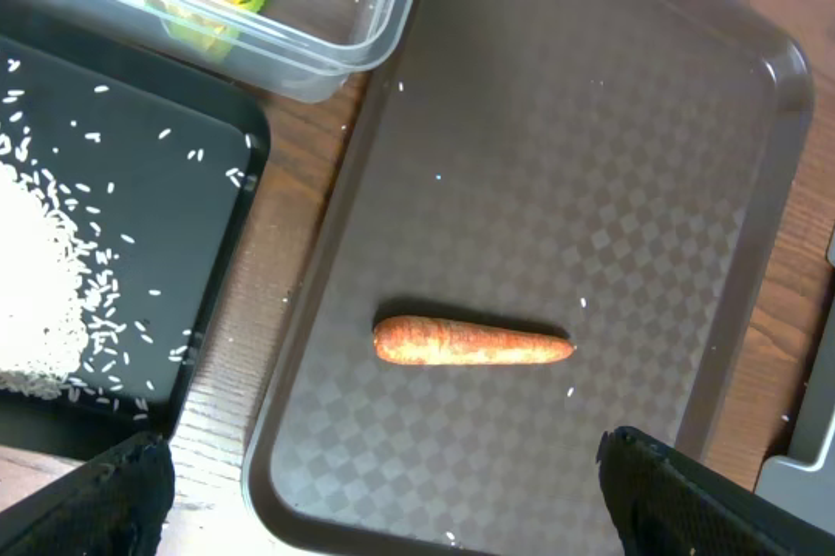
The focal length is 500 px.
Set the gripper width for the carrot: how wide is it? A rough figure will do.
0.02 metres
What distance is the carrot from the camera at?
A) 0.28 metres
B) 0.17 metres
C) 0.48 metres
A) 0.28 metres
